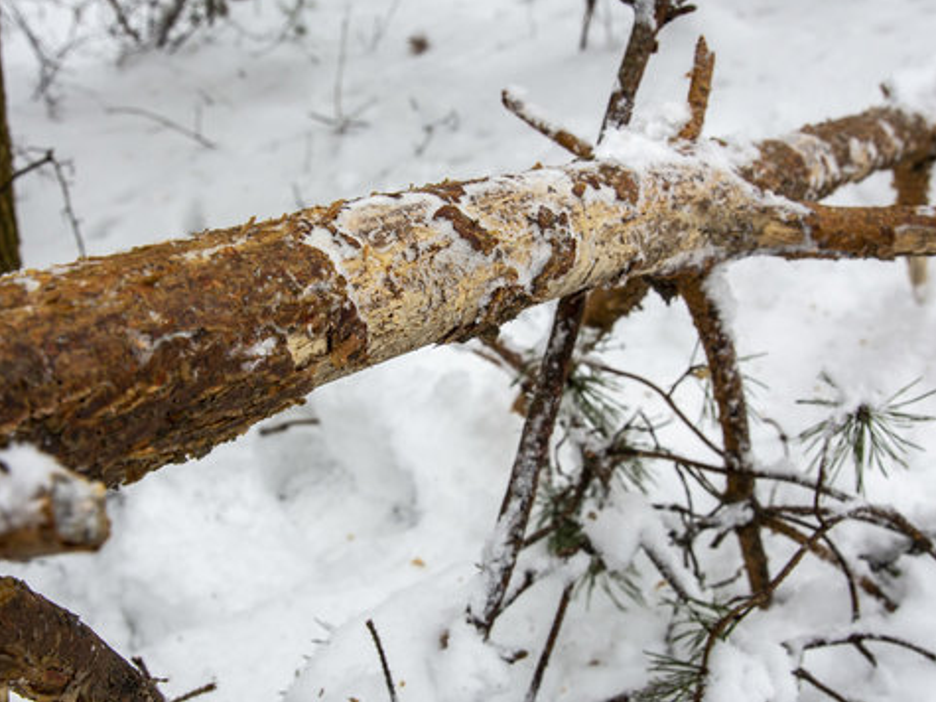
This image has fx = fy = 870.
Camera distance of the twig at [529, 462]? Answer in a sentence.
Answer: In this image, the depth of the twig at [529, 462] is roughly 74.5 centimeters.
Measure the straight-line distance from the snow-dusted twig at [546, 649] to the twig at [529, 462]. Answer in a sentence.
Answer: The estimated distance from the twig at [529, 462] to the snow-dusted twig at [546, 649] is 15.2 centimeters.
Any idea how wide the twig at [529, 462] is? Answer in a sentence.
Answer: To grasp the twig at [529, 462], the gripper must open about 2.4 centimeters.
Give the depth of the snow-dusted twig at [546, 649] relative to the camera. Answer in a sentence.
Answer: Measured from the camera, the snow-dusted twig at [546, 649] is 71.5 centimeters away.
